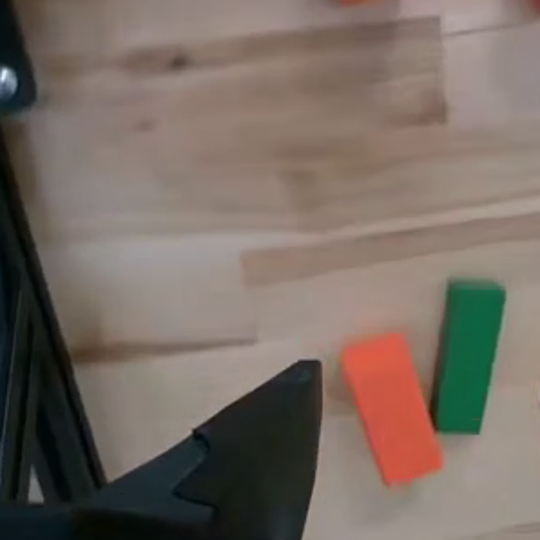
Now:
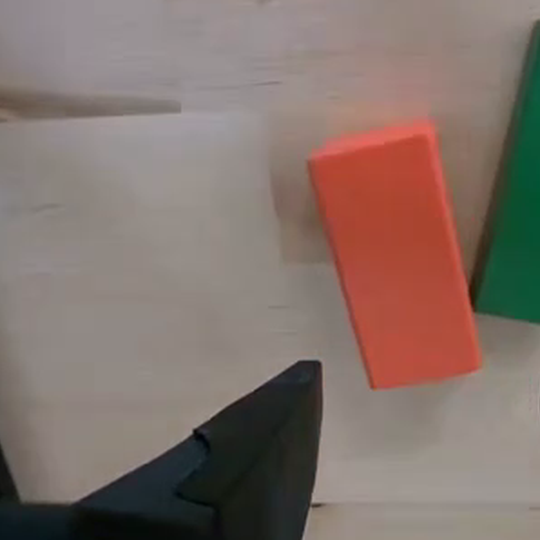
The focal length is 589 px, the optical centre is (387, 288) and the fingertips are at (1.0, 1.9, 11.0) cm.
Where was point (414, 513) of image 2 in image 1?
out of view
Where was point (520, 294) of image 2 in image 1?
[459, 420]
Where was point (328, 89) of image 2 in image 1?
[343, 324]
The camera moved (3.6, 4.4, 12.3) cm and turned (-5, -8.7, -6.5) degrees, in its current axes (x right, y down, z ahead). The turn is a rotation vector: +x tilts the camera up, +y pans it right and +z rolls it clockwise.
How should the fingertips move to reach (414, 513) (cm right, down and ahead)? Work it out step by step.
In image 1: out of view, so can't triangulate
Estimated depth ≈ 20.7 cm
Right of the camera = (x − centre x) × depth / focal length = (414 − 387) × 20.7 / 589 = 0.9 cm
Down from the camera = (y − centre y) × depth / focal length = (513 − 288) × 20.7 / 589 = 7.9 cm
From the fingertips = (right, down, depth) − fingertips = (0.9, 7.9, 20.7) − (1.0, 1.9, 11.0) = (-0.1, 6.0, 9.7) cm
Between the fingers? no
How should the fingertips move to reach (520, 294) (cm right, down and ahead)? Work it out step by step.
In image 1: (459, 420)
Lens distortion: small
With the camera's turn undone = (459, 420) rotated by (5, 8.7, 6.5) degrees = (537, 382)
Disparity in y = 382 − 294 = 88 px
Pixels from centre = 382 − 288 = 94 px
Depth = (focal length × move down − pixels from centre × move ahead) / disparity = (589 × 4.4 − 94 × 12.3) / 88 = (2591.6 − 1156.2) / 88 = 1435.4 / 88 = 16.3 cm
Right of the camera = (x − centre x) × depth / focal length = (520 − 387) × 16.3 / 589 = 3.7 cm
Down from the camera = (y − centre y) × depth / focal length = (294 − 288) × 16.3 / 589 = 0.2 cm
From the fingertips = (right, down, depth) − fingertips = (3.7, 0.2, 16.3) − (1.0, 1.9, 11.0) = (2.7, -1.7, 5.3) cm
Between the fingers? no
